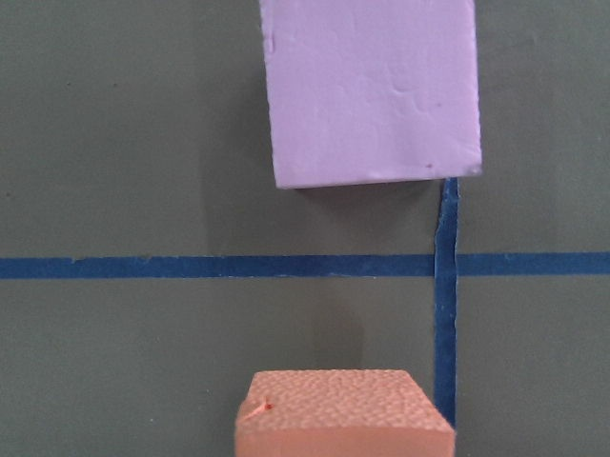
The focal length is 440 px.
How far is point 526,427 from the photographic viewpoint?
7.71 inches

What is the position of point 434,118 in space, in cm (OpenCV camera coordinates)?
(3.8, -3.3, 13.0)

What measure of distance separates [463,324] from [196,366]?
4.74 inches

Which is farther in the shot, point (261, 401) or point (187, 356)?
point (187, 356)

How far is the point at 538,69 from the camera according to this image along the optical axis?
18.4 centimetres

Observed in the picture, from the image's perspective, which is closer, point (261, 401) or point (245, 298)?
point (261, 401)

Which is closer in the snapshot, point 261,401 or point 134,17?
point 261,401

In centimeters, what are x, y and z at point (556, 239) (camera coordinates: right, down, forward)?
(10.7, 0.4, 18.9)

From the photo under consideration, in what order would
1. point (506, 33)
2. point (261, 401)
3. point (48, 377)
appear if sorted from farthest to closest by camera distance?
1. point (48, 377)
2. point (506, 33)
3. point (261, 401)

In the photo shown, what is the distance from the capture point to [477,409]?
196mm

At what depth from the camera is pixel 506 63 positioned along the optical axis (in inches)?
7.26

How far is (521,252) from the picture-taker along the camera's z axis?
0.623 ft

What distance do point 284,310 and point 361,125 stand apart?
3.83 inches

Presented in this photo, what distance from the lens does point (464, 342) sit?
0.637ft

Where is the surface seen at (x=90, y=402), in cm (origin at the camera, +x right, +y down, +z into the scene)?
(-10.0, 8.0, 20.5)

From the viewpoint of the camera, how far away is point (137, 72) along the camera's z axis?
0.192 m

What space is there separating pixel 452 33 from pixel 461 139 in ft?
0.100

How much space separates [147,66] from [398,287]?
145 millimetres

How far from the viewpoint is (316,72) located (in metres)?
0.131

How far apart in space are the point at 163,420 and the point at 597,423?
0.638 ft

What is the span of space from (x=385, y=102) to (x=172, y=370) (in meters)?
0.150

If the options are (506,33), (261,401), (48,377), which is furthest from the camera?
(48,377)

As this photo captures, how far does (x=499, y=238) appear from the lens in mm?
190
